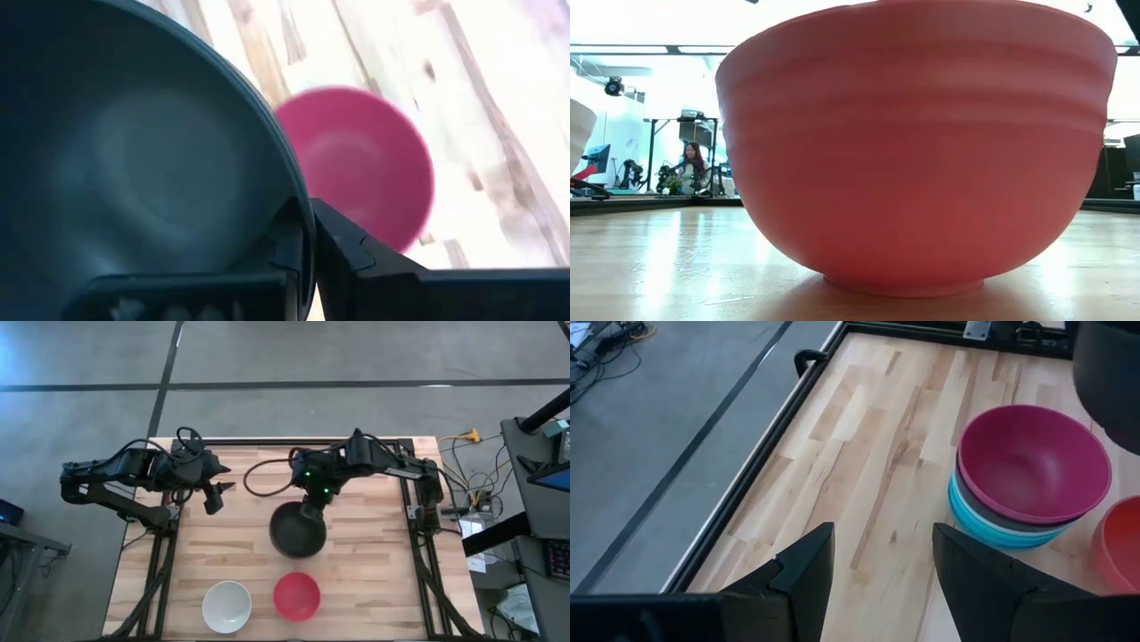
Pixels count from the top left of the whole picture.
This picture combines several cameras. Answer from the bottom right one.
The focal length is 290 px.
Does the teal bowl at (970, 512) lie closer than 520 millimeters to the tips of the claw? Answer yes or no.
Yes
